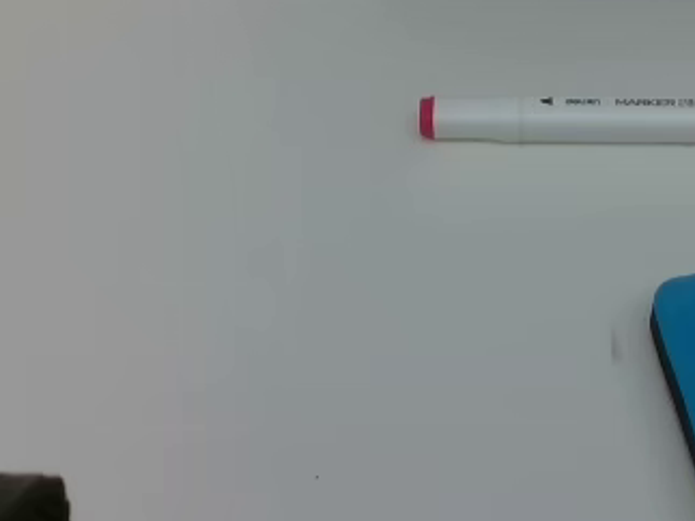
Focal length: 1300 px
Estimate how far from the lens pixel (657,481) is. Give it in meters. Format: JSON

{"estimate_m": 0.376}

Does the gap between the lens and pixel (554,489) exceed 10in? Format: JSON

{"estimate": true}

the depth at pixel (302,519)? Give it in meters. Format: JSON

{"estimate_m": 0.380}

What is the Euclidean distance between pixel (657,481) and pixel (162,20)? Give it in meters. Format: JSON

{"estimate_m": 0.258}

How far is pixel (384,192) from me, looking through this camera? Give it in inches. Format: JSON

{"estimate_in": 17.6}

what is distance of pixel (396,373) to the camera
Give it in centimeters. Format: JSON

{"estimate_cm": 40.5}

